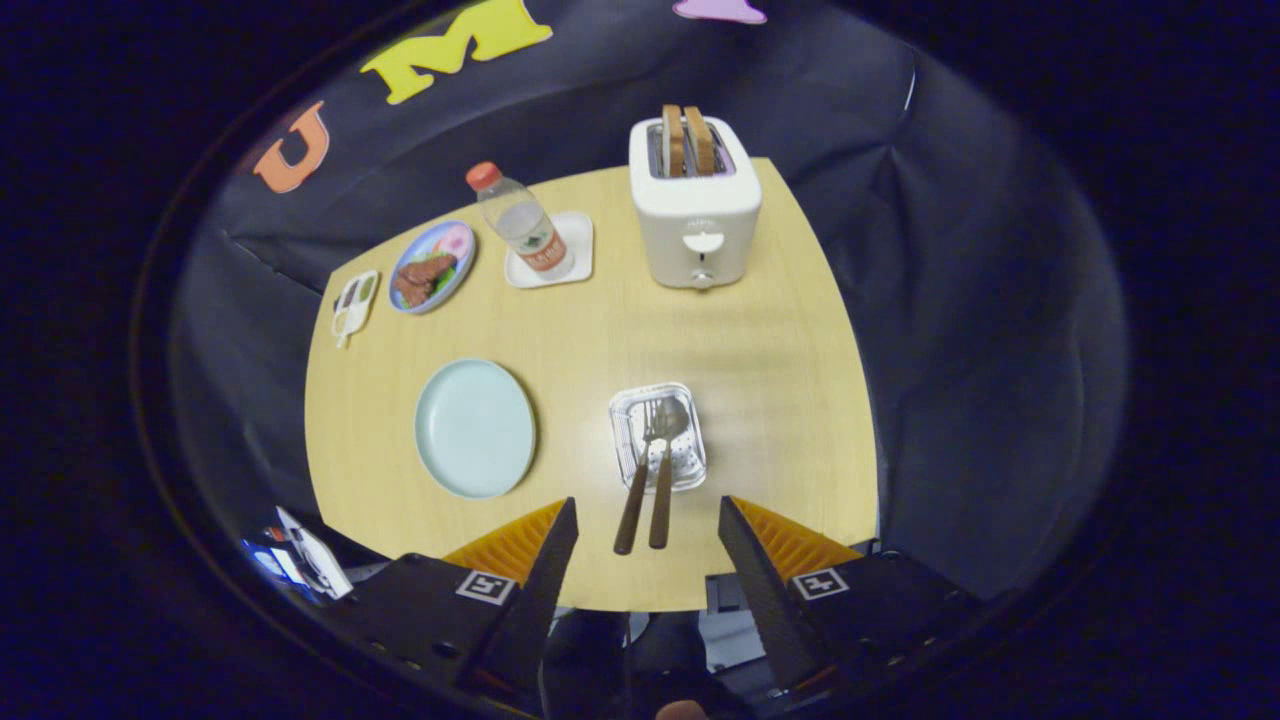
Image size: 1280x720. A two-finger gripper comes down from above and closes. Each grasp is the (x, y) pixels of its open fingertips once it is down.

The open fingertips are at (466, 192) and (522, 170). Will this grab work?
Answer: Yes

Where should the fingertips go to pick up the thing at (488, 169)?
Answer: [[462, 206], [521, 169]]

